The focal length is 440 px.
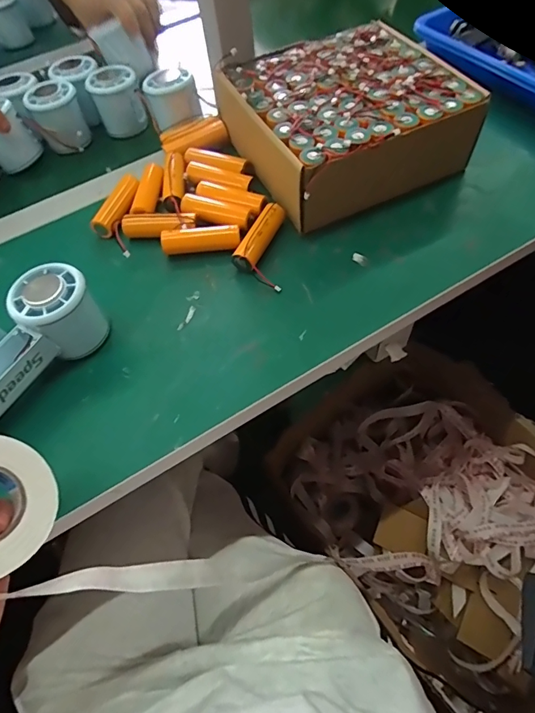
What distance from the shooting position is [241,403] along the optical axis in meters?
0.328

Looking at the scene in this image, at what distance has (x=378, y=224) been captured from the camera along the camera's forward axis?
1.368 ft

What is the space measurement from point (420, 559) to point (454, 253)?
16.28 inches

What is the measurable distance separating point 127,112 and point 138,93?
0.025 metres

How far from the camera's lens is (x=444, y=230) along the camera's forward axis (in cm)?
40.9

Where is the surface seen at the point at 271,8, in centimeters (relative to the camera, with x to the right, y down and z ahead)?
(1.0, -78.0, 97.6)

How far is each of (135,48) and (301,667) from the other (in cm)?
67.9

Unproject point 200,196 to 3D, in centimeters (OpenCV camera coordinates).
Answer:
(-6.5, -15.7, 42.8)

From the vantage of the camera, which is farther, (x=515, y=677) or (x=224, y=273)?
(x=515, y=677)

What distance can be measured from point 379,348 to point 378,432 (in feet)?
1.339

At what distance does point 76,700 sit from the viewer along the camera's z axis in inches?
14.04

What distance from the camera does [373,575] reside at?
72.2 centimetres

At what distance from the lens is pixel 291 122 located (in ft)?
1.267

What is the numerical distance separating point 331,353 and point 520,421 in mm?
525

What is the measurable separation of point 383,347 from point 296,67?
11.37 inches

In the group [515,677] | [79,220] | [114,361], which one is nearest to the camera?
[114,361]

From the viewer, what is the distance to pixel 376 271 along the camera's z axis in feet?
1.260

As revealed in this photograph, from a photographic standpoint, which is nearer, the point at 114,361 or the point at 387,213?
the point at 114,361

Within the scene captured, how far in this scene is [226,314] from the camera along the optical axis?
375mm

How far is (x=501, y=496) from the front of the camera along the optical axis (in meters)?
0.730

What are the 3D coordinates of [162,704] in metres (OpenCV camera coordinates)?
(-0.081, 0.271, 0.339)

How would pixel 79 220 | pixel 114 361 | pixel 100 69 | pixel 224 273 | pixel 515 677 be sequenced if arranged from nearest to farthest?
1. pixel 114 361
2. pixel 224 273
3. pixel 79 220
4. pixel 100 69
5. pixel 515 677

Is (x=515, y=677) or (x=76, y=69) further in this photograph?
(x=515, y=677)
